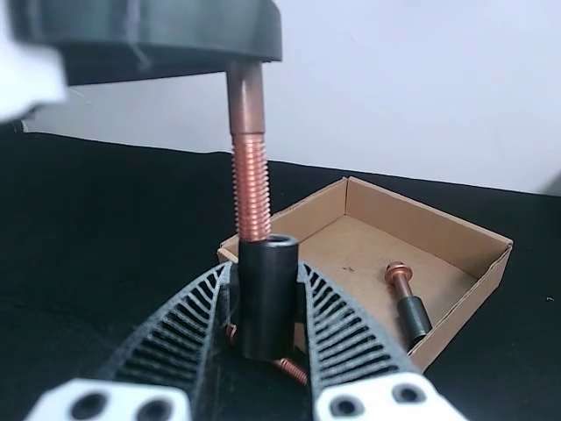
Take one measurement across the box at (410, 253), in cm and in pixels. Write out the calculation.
True size ~ 17.0 cm
Edges: (335, 183), (474, 312)
Size in pixels = sqrt((474 - 335)**2 + (312 - 183)**2) = 190 px
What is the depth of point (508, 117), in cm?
39.3
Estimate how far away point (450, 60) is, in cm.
39.1
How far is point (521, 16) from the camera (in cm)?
35.2
